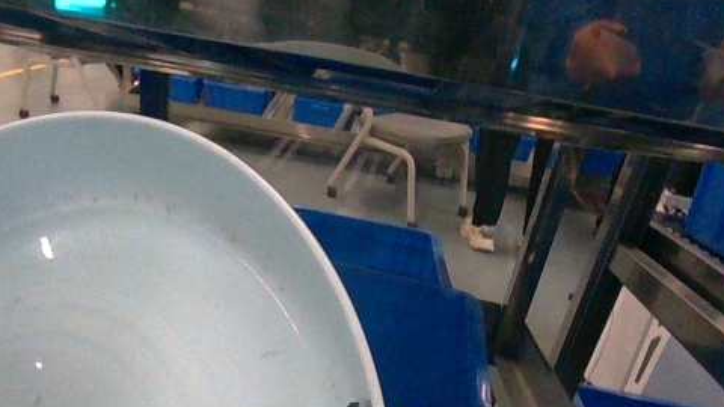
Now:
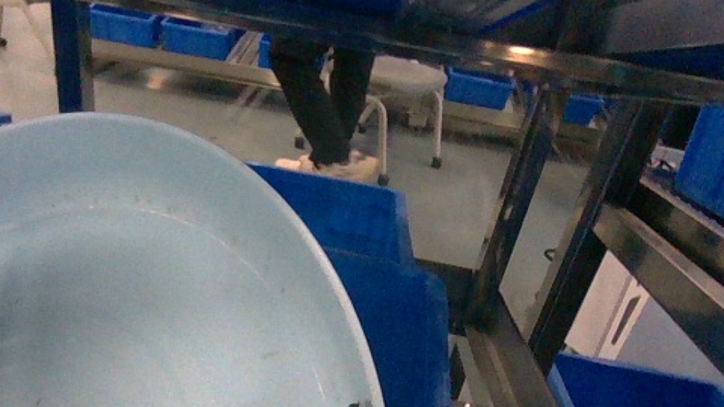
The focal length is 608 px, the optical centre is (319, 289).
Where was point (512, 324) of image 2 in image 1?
[538, 353]
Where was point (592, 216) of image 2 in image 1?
[607, 255]
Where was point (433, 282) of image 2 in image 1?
[471, 302]
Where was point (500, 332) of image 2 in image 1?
[527, 359]
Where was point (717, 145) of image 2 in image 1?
[719, 194]
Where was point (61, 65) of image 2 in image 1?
hidden
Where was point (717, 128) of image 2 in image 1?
[719, 179]
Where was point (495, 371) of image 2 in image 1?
[522, 394]
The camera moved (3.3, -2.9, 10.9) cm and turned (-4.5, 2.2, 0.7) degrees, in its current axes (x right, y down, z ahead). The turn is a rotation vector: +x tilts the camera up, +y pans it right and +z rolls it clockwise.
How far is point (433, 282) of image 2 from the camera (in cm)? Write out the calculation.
Match in image 1: (471, 302)
Lens distortion: small
Corrected for the turn = (471, 302) rotated by (4.5, -2.2, -0.7) degrees = (446, 253)
Shift in y = 253 - 282 = -29 px
Pixels from centre = 253 - 289 = -36 px
Depth = (focal length · move down - pixels from centre · move ahead) / shift = (608 · (-2.9) - (-36) · 10.9) / (-29) = (-1763.2 - (-392.4)) / (-29) = -1370.8 / (-29) = 47.3 cm
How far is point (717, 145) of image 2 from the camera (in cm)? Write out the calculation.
Match in image 1: (719, 194)
Lens distortion: small
Corrected for the turn = (719, 194) rotated by (4.5, -2.2, -0.7) degrees = (691, 143)
Shift in x = 691 - 717 = -26 px
Pixels from centre = 691 - 319 = 372 px
Depth = (focal length · move right - pixels from centre · move ahead) / shift = (608 · 3.3 - 372 · 10.9) / (-26) = (2006.4 - 4054.8) / (-26) = -2048.4 / (-26) = 78.8 cm
